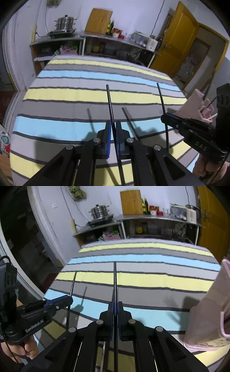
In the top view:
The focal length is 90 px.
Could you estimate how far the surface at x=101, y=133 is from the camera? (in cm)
That's 9.2 cm.
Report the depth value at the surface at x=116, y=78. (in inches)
The camera is 12.9 in from the surface at x=116, y=78.
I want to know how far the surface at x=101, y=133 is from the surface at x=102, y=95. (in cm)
Close to 16.8 cm.
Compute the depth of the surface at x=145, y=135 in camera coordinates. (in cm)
It's 20.2 cm away.
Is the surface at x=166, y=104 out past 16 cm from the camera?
Yes.
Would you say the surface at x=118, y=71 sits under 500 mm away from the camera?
Yes.
